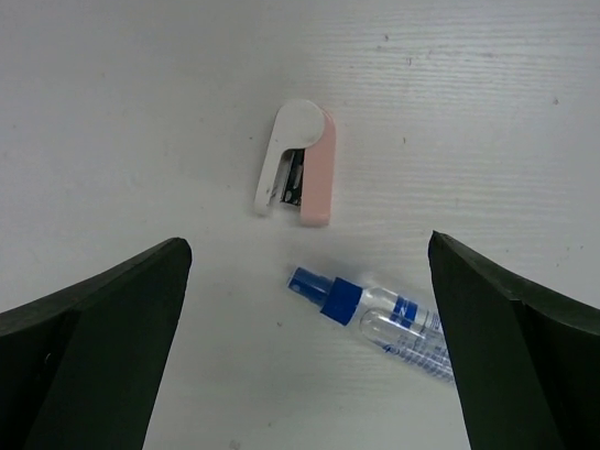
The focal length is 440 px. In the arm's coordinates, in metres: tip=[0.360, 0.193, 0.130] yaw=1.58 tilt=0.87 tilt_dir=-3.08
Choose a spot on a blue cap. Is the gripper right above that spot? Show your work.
Blue cap: at (337, 296)
Going straight down, the gripper lands at: (324, 224)
Error right in the picture ≈ 0.007 m
Error up in the picture ≈ -0.038 m
Picture right, in the arm's axes = (cos(yaw), sin(yaw)) = (cos(1.58), sin(1.58)) = (-0.009, 1.000)
Picture up, in the arm's axes = (-sin(yaw), cos(yaw)) = (-1.000, -0.009)
Move = error right * picture right + error up * picture up = 0.007 * (-0.009, 1.000) + (-0.038) * (-1.000, -0.009) = (0.038, 0.007) m
Target = tip + move = (0.360, 0.193) + (0.038, 0.007) = (0.398, 0.200) m
Distance to move = sqrt(0.038^2 + 0.007^2) = 0.039 m
Lined up (within 0.02 m)? 0.039 >= 0.02, so no
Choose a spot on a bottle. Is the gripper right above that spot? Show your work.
Bottle: at (405, 329)
Going straight down, the gripper lands at: (324, 224)
Error right in the picture ≈ 0.043 m
Error up in the picture ≈ -0.057 m
Picture right, in the arm's axes = (cos(yaw), sin(yaw)) = (cos(1.58), sin(1.58)) = (-0.009, 1.000)
Picture up, in the arm's axes = (-sin(yaw), cos(yaw)) = (-1.000, -0.009)
Move = error right * picture right + error up * picture up = 0.043 * (-0.009, 1.000) + (-0.057) * (-1.000, -0.009) = (0.057, 0.044) m
Target = tip + move = (0.360, 0.193) + (0.057, 0.044) = (0.417, 0.237) m
Distance to move = sqrt(0.057^2 + 0.044^2) = 0.072 m
Lined up (within 0.02 m)? 0.072 >= 0.02, so no
